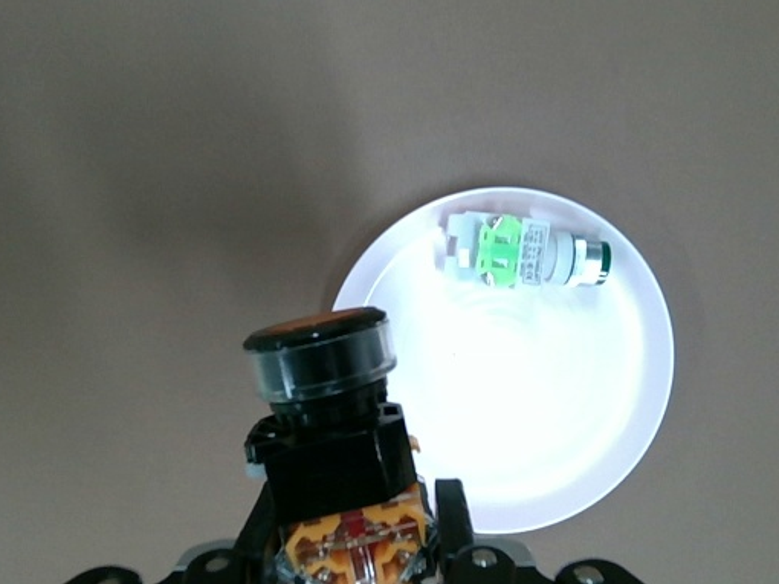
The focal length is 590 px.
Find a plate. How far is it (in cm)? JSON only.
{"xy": [532, 390], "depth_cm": 32.5}
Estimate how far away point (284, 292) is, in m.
0.318
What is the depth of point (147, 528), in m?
0.329
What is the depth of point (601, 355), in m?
0.323
